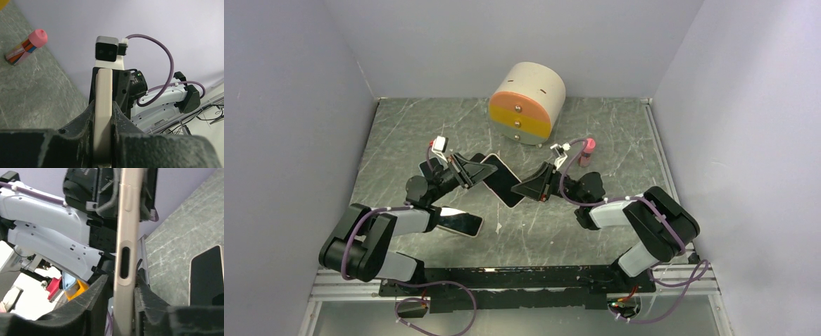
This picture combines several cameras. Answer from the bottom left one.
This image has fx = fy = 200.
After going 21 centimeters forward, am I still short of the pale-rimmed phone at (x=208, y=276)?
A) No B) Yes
A) No

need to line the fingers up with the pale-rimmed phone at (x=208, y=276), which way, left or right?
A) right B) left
A) right

